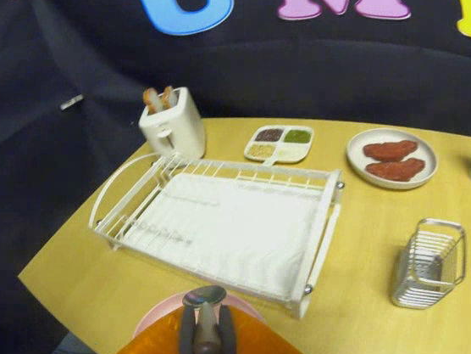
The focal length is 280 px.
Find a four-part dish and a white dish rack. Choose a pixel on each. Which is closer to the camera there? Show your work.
Four-part dish: pixel (279, 143), depth ≈ 64.9 cm
White dish rack: pixel (220, 222), depth ≈ 50.7 cm
Compare the depths: 50.7 < 64.9
Closer to the camera: white dish rack
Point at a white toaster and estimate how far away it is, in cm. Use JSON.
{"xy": [172, 121], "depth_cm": 60.6}
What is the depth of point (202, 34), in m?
0.70
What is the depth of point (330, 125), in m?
0.67
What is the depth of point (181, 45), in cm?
75.2
